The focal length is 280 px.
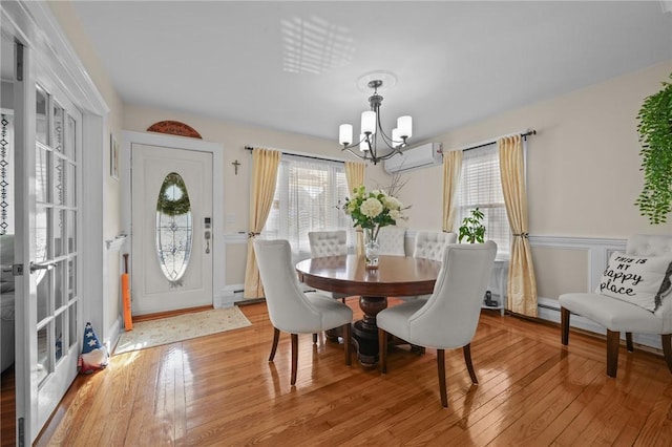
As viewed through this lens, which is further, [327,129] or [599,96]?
[327,129]

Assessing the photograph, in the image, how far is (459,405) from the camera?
1688mm

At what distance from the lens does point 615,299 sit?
87.5 inches

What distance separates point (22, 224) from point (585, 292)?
14.0 feet

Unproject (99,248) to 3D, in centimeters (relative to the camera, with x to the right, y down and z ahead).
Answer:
(-183, 19, 217)

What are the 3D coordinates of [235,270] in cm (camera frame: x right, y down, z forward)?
(-134, 62, 376)

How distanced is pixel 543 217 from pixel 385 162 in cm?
258

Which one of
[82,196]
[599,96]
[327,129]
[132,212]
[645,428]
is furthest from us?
[327,129]

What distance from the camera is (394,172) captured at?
4.93m

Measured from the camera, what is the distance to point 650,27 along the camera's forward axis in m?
1.92

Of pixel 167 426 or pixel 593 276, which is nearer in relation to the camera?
pixel 167 426

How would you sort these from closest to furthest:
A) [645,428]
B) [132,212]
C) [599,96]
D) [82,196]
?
1. [645,428]
2. [82,196]
3. [599,96]
4. [132,212]

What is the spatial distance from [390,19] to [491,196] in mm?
2620

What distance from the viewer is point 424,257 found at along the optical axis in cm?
314

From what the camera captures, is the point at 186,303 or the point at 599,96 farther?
the point at 186,303

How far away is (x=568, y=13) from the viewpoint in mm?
1776

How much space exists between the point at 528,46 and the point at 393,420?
8.95 ft

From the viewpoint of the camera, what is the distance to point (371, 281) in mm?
1792

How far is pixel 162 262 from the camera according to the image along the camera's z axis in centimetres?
336

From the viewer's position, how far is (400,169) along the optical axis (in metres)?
4.75

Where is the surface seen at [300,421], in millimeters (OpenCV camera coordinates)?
(-195, 1097, 1559)

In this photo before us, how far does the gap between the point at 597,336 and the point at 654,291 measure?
3.01 ft

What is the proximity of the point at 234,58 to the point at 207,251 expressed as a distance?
7.54 feet
